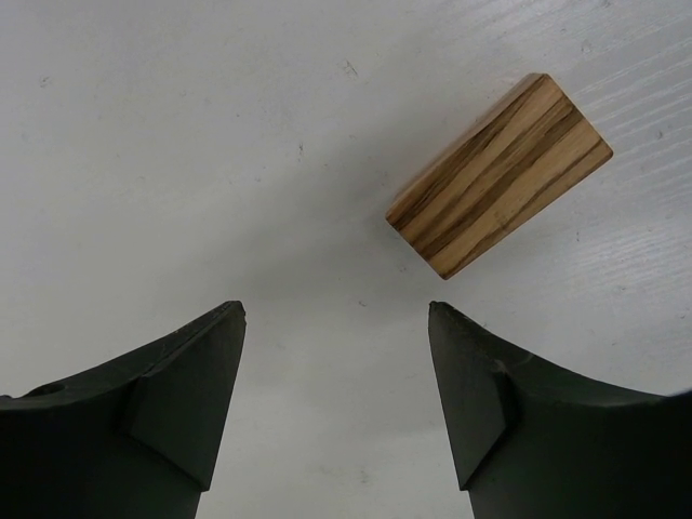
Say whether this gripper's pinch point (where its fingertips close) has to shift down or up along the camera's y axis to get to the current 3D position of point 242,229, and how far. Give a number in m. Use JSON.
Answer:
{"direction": "up", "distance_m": 0.031}

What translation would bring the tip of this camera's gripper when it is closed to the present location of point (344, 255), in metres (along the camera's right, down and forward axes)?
(0.004, -0.020, 0.024)

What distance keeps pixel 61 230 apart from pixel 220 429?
144 millimetres

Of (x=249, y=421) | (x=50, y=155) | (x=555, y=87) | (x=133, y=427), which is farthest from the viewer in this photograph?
(x=249, y=421)

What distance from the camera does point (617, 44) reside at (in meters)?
0.124

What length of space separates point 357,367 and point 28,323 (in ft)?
0.626

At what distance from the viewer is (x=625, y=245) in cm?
14.6

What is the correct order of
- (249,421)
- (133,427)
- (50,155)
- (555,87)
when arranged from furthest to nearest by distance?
(249,421) → (50,155) → (555,87) → (133,427)

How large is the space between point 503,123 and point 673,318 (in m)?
0.103

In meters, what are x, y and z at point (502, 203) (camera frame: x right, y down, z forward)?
(0.044, -0.018, 0.121)

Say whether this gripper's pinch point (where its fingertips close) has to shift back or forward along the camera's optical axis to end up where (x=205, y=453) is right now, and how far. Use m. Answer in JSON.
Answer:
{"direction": "back", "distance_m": 0.035}

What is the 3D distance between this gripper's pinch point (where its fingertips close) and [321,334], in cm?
4.5

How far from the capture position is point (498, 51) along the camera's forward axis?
5.19 inches

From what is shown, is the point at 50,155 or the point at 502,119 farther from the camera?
the point at 50,155

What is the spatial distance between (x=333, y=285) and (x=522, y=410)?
11.8 centimetres

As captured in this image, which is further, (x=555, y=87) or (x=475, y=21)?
(x=475, y=21)

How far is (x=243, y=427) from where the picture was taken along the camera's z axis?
0.753 feet

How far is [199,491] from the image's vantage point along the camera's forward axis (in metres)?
0.110

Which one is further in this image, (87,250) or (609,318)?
(87,250)

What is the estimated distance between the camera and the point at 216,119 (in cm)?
16.3

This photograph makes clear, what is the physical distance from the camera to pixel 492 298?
16.6 cm

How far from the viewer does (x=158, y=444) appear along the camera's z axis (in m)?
0.087

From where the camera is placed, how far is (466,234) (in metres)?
0.128

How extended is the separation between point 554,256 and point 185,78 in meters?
0.153

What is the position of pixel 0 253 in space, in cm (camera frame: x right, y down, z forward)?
(-18.3, -0.6, 22.0)

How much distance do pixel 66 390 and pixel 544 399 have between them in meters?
0.081

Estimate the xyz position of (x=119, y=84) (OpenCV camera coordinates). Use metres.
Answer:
(-0.091, -0.072, 0.166)
